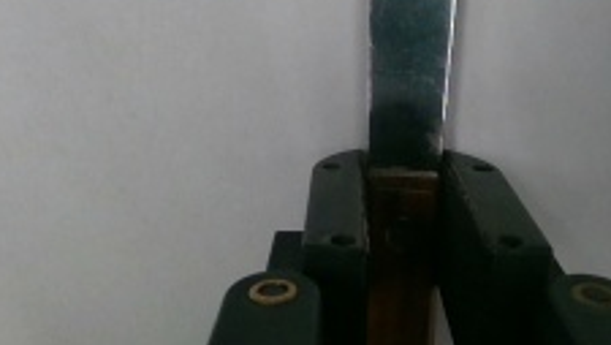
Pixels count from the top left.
How far is the surface at (329, 205) from where the picture was taken? Answer in a sentence.
That's 78 millimetres.
How far does the surface at (262, 96) lie from the point of view of this shot? Answer in a sentence.
The depth is 104 millimetres.
Give a pixel on a knife, and its distance along the optical axis in millimetres. If something is missing from the image, reply "NOT_FOUND".
(416, 33), 82 millimetres
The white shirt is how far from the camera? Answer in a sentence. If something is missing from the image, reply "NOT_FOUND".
NOT_FOUND
